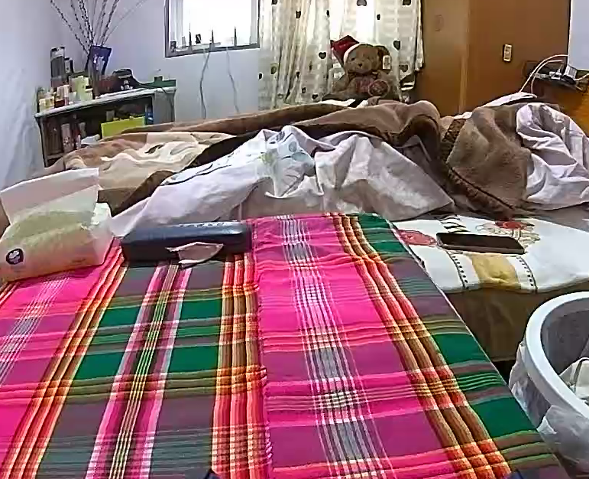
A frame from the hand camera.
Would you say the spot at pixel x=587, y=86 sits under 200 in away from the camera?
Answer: yes
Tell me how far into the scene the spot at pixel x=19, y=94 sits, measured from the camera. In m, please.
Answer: Maybe 2.11 m.
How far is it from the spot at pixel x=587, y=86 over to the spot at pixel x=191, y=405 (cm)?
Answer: That's roughly 205 cm.
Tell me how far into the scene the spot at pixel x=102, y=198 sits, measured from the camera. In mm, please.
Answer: Its depth is about 738 mm.
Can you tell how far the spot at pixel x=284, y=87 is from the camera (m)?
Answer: It's about 2.70 m away.
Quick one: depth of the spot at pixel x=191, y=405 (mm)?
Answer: About 279 mm.
